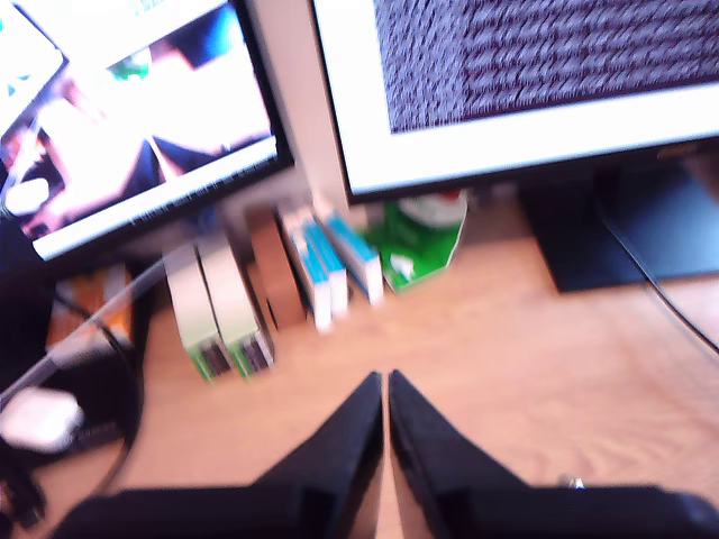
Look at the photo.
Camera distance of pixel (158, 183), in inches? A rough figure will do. 17
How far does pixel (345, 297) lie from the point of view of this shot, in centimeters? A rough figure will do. 50
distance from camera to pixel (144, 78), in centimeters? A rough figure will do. 39
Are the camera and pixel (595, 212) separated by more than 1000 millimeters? no
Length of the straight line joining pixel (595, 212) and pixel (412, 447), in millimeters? 527
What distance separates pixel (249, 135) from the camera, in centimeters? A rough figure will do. 46
